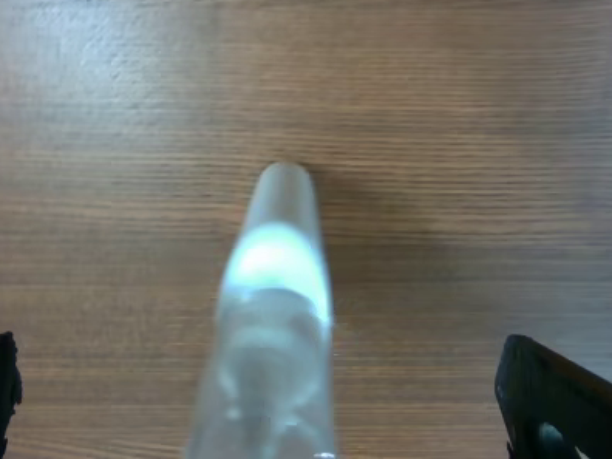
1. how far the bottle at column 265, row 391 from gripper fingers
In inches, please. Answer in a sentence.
The gap between the jaw tips and the bottle at column 265, row 391 is about 0.4 in.
